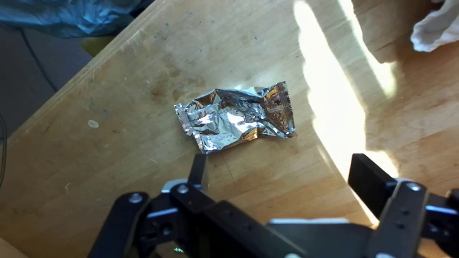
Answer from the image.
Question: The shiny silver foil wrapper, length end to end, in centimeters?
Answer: ~15.5 centimetres

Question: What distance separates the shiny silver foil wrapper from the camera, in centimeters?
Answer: ~37.9 centimetres

